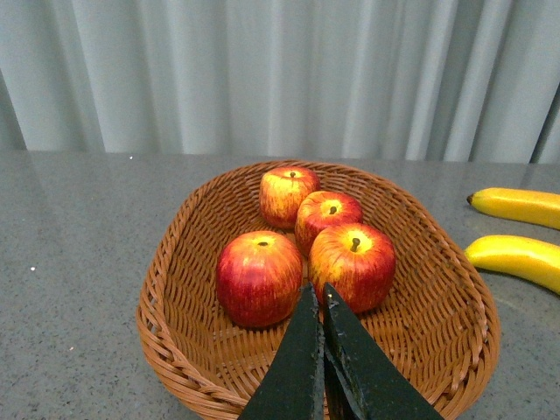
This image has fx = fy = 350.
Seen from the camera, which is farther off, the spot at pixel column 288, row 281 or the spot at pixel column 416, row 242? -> spot at pixel column 416, row 242
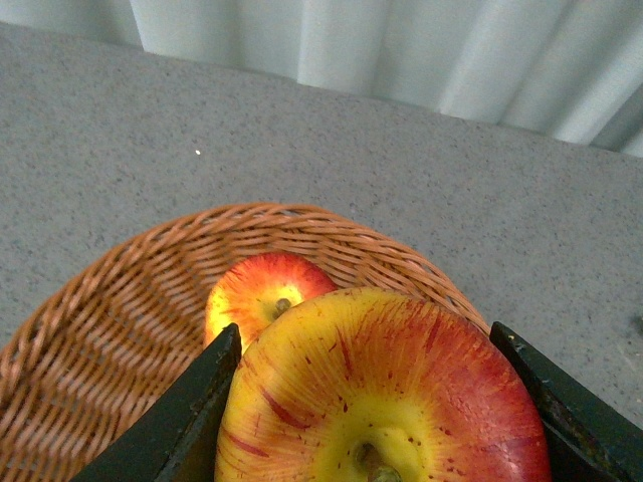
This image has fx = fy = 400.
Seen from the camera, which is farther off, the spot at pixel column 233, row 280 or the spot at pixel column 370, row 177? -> spot at pixel column 370, row 177
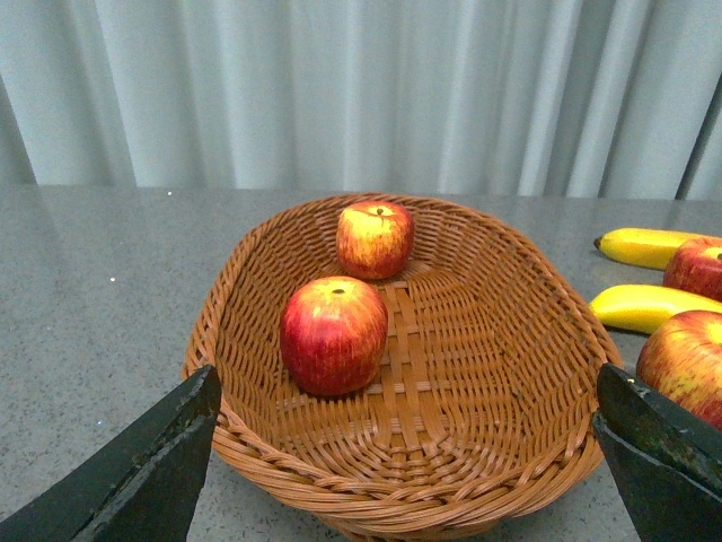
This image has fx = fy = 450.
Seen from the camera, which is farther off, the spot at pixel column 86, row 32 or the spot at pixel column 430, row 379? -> spot at pixel column 86, row 32
